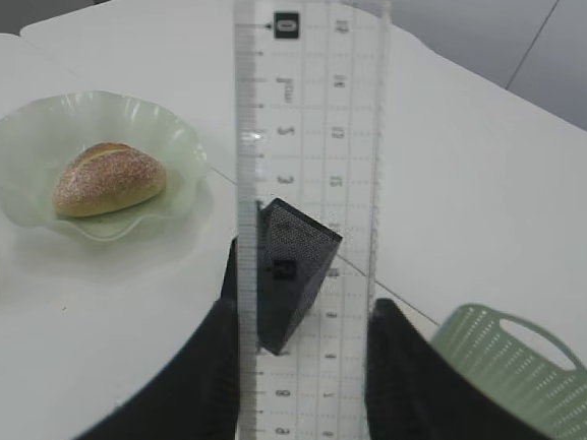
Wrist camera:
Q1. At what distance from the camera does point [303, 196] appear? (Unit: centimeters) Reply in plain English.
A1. Looks like 10.7 centimeters.

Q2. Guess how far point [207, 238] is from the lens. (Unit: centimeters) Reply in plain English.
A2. About 54.3 centimeters.

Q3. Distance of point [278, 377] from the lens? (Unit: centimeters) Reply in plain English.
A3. Point [278, 377] sits about 11.6 centimeters away.

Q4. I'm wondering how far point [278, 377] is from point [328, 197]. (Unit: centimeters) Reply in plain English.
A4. Close to 4.3 centimeters.

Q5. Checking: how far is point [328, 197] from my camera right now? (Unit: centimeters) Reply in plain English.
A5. 10.8 centimeters.

